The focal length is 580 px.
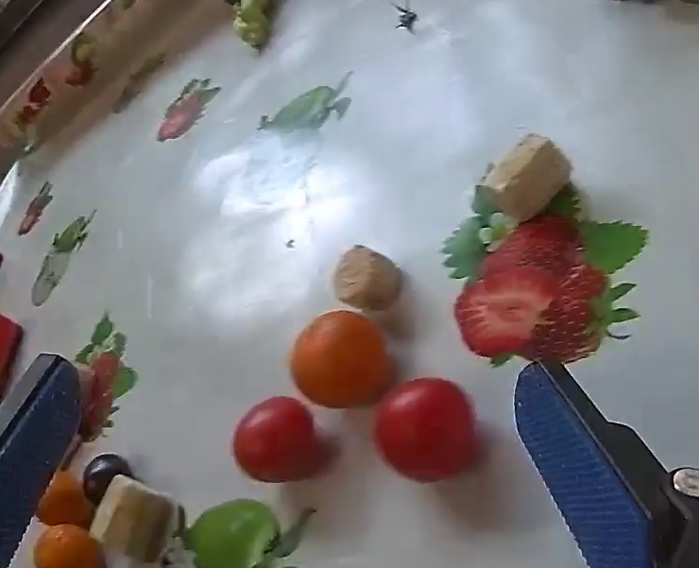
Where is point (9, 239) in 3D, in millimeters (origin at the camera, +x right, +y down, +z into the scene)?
(-427, -45, 644)

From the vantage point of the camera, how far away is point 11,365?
43.3 centimetres

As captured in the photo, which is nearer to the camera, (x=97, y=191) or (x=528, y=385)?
(x=528, y=385)

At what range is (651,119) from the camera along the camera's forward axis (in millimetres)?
199

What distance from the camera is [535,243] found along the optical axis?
0.688 ft

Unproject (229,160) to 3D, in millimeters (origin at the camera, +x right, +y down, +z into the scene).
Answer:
(-83, -85, 391)

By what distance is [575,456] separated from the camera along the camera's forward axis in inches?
3.63

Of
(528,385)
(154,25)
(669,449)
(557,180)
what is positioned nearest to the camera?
(528,385)

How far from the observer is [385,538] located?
186 mm

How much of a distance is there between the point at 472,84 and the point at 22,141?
686 mm

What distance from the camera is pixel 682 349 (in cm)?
15.6

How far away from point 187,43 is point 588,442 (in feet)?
2.07

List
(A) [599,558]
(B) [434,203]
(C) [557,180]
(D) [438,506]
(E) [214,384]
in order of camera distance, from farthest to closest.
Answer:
1. (E) [214,384]
2. (B) [434,203]
3. (C) [557,180]
4. (D) [438,506]
5. (A) [599,558]

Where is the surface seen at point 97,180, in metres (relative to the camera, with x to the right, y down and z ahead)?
(-0.254, -0.101, 0.543)

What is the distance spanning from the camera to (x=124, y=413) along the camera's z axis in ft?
1.03

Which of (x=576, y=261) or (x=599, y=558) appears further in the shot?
(x=576, y=261)

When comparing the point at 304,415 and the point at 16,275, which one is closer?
the point at 304,415

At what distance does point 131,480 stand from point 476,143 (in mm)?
221

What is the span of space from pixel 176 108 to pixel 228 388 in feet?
1.11

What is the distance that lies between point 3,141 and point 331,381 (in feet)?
2.40

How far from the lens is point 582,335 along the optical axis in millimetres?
181

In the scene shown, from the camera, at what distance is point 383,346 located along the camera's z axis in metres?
0.21

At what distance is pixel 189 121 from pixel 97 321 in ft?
0.63
